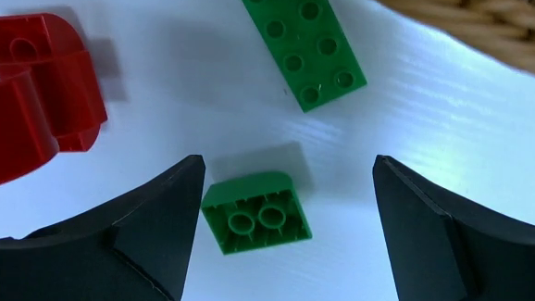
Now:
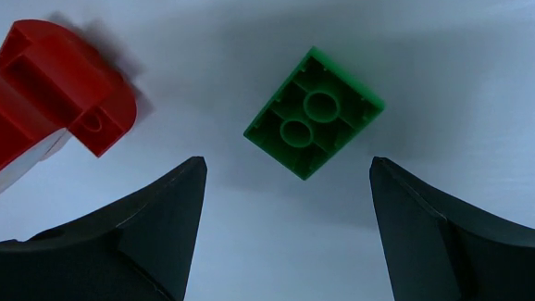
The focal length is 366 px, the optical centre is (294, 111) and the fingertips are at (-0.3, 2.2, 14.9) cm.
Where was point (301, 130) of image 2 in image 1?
[245, 222]
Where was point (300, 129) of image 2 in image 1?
[244, 221]
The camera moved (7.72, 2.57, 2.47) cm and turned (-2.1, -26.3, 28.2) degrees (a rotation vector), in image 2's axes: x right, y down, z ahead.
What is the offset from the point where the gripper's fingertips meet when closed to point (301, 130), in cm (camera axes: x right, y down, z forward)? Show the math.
In image 1: (245, 222)
Lens distortion: small
With the camera's turn undone = (245, 222) rotated by (2.1, 26.3, -28.2) degrees = (471, 184)
Disparity in x = 471 − 301 = 170 px
Pixels from centre = 471 − 294 = 177 px
Depth = (focal length × move right − pixels from centre × move ahead) / disparity = (366 × 7.72 − 177 × 2.47) / 170 = (2825.52 − 437.19) / 170 = 2388.33 / 170 = 14.0 cm
Right of the camera = (x − centre x) × depth / focal length = (301 − 294) × 14.0 / 366 = 0.3 cm
Down from the camera = (y − centre y) × depth / focal length = (130 − 111) × 14.0 / 366 = 0.7 cm
Offset = (right, down, depth) − fingertips = (0.3, 0.7, 14.0) − (-0.3, 2.2, 14.9) = (0.6, -1.5, -0.9) cm
Would the fingertips close on that exact spot? maybe
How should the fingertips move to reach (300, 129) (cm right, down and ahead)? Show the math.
In image 1: (244, 221)
Lens distortion: small
With the camera's turn undone = (244, 221) rotated by (2.1, 26.3, -28.2) degrees = (470, 183)
Disparity in x = 470 − 300 = 170 px
Pixels from centre = 470 − 294 = 176 px
Depth = (focal length × move right − pixels from centre × move ahead) / disparity = (366 × 7.72 − 176 × 2.47) / 170 = (2825.52 − 434.72) / 170 = 2390.8 / 170 = 14.1 cm
Right of the camera = (x − centre x) × depth / focal length = (300 − 294) × 14.1 / 366 = 0.2 cm
Down from the camera = (y − centre y) × depth / focal length = (129 − 111) × 14.1 / 366 = 0.7 cm
Offset = (right, down, depth) − fingertips = (0.2, 0.7, 14.1) − (-0.3, 2.2, 14.9) = (0.5, -1.5, -0.8) cm
Would the fingertips close on that exact spot? maybe
